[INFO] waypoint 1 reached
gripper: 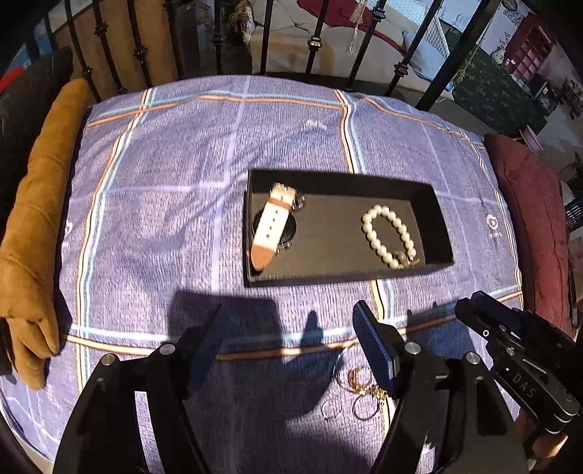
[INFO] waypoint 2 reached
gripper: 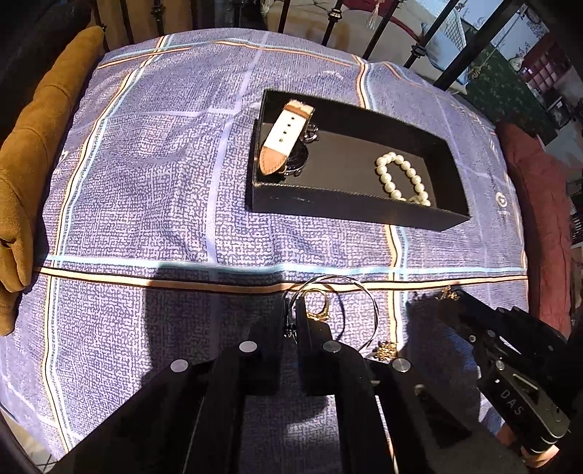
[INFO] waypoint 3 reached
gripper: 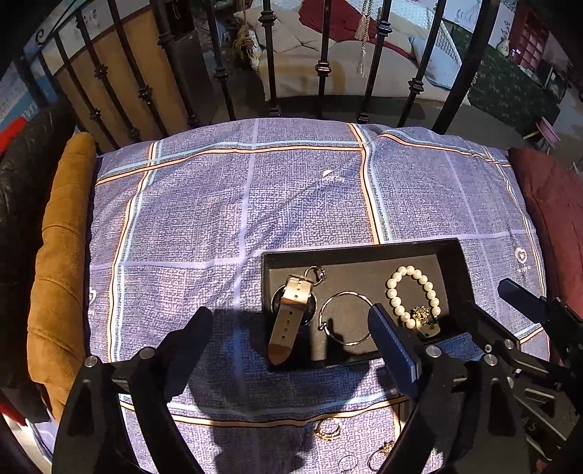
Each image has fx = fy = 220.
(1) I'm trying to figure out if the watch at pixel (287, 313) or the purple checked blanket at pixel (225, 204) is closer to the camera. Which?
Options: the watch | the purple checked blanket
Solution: the watch
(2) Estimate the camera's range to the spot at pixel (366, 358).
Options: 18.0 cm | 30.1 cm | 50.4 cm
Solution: 18.0 cm
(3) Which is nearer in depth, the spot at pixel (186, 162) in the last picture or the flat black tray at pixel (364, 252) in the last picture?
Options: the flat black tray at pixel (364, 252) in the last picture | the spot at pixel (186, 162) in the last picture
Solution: the flat black tray at pixel (364, 252) in the last picture
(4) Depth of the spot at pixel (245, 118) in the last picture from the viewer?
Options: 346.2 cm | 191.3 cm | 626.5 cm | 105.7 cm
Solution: 105.7 cm
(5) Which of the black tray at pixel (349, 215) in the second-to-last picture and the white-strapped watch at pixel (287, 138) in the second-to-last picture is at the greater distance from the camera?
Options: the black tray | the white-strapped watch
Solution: the black tray
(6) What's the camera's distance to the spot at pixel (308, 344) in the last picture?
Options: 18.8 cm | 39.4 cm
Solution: 18.8 cm
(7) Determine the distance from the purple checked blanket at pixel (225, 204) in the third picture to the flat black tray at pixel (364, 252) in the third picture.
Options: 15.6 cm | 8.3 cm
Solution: 15.6 cm
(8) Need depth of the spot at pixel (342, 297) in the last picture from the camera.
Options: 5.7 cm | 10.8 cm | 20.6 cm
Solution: 20.6 cm
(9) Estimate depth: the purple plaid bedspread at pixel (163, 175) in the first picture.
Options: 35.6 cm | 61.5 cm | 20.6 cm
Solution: 20.6 cm
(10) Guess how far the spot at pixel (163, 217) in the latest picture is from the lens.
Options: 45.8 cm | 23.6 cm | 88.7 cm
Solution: 23.6 cm
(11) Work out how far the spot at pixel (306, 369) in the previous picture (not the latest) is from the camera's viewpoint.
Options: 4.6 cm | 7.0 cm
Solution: 7.0 cm
